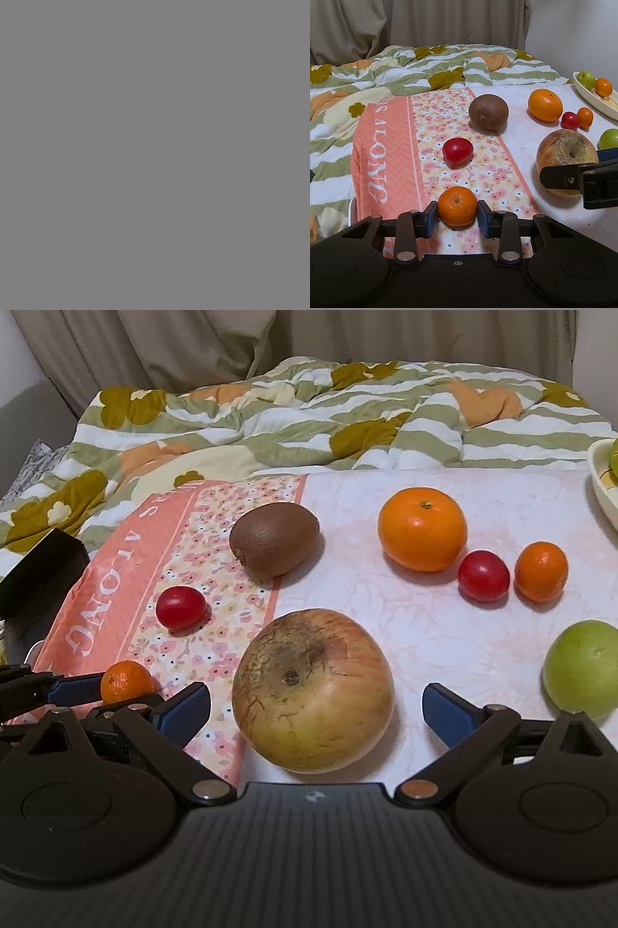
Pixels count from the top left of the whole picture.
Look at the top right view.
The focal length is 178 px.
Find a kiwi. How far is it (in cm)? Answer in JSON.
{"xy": [488, 111], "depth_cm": 21.3}
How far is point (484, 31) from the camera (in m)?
1.155
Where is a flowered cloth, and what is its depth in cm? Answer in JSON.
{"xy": [387, 151], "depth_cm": 20.7}
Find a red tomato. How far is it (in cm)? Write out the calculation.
Position in the image: (457, 151)
Edge pixels: (443, 155), (472, 145)
Size in pixels = sqrt((472 - 443)^2 + (155 - 145)^2) = 31 px
True size: about 3.5 cm
Depth = focal length * true size / size in pixels = 178 * 3.5 / 31 = 20.1 cm
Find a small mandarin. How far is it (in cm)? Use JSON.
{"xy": [457, 205], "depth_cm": 13.7}
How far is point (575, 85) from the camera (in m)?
0.333
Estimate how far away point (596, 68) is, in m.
0.671
